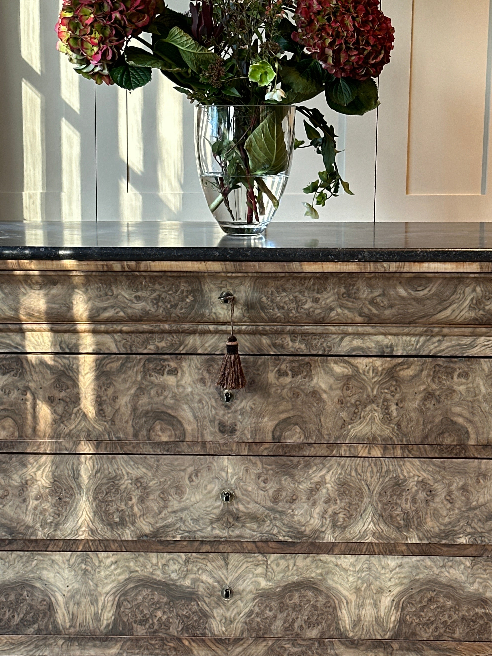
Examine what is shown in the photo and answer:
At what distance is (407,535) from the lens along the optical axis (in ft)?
6.52

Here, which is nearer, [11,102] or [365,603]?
[365,603]

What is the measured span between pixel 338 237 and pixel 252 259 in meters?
0.34

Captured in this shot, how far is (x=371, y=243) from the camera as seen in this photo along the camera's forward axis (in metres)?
1.97

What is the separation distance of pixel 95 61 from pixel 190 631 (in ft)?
3.97

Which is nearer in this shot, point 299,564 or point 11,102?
point 299,564

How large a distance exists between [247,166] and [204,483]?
677 millimetres

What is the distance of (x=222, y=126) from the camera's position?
2023 millimetres

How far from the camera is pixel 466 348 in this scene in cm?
194

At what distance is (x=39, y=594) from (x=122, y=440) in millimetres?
377

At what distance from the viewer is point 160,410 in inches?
77.3

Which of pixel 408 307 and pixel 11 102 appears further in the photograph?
pixel 11 102

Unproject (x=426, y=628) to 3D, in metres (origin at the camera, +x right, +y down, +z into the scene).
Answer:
(0.38, 0.63, 2.00)

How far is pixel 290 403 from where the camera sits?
6.44 feet

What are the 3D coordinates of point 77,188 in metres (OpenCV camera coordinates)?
(-0.47, -0.39, 2.66)

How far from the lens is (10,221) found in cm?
263

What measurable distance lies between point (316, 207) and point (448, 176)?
0.38 metres

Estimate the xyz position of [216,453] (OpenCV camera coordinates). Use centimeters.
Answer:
(-6, 26, 197)

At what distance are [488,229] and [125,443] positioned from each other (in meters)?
1.02

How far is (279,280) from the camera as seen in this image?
1897mm

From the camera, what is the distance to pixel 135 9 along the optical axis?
1923 millimetres
